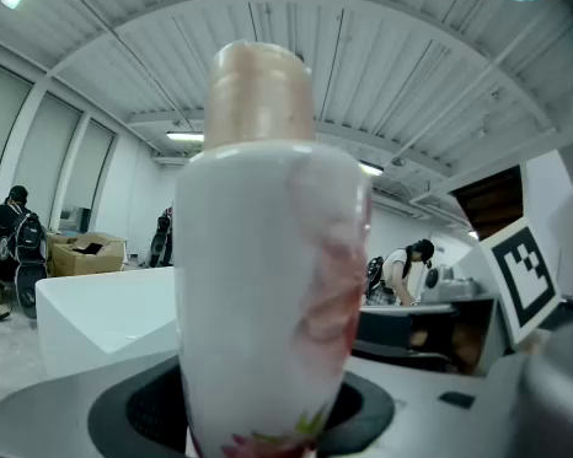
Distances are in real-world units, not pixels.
Find the distance between the spot at (110, 253) and the spot at (103, 109). No need to be exact. Tell me briefly. -> Roughly 2.6 m.
Seen from the camera, which is farther off, the spot at (122, 326) or the spot at (105, 136)? Tell me briefly. -> the spot at (105, 136)
In this picture, how far from the camera is the spot at (289, 96)? No need to be exact. Tell me briefly. -> Depth: 0.1 m.
depth of the spot at (106, 238)
No need to be exact. Tell me briefly. -> Somewhere near 1.7 m.
Camera-to-spot at (110, 253) range? No need to be exact. Tell me briefly. -> Somewhere near 1.7 m.
Along the viewing direction, how far away is the spot at (103, 109)? No need to be exact. Answer in a sentence. -> Its depth is about 2.0 m.
Calculate the distance from the spot at (272, 117) to the spot at (105, 136). No need to be exact. Tell me briefly. -> About 4.5 m apart.
